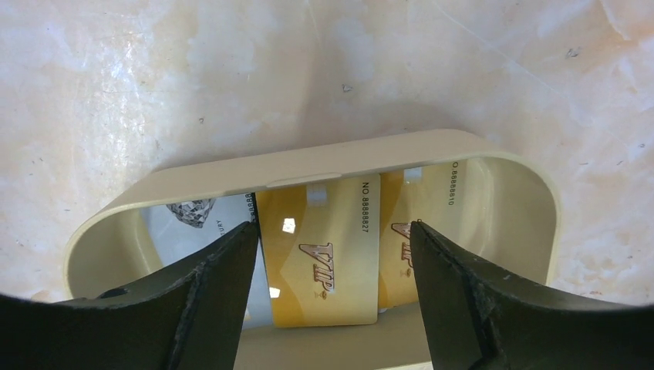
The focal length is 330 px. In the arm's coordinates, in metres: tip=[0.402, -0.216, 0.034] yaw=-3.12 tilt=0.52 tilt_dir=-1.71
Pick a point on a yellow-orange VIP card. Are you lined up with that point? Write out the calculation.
Yellow-orange VIP card: pixel (318, 217)
Where the gripper would land: (332, 228)
Error right in the picture ≈ -0.006 m
Error up in the picture ≈ 0.006 m
Picture right, in the arm's axes = (cos(yaw), sin(yaw)) = (cos(-3.12), sin(-3.12)) = (-1.000, -0.022)
Picture up, in the arm's axes = (-sin(yaw), cos(yaw)) = (0.022, -1.000)
Move = error right × picture right + error up × picture up = -0.006 × (-1.000, -0.022) + 0.006 × (0.022, -1.000) = (0.006, -0.006) m
Target = tip + move = (0.402, -0.216) + (0.006, -0.006) = (0.408, -0.222) m
Distance to move = √(0.006² + (-0.006)²) = 0.008 m
Lined up (within 0.02 m)? 0.008 < 0.02, so yes
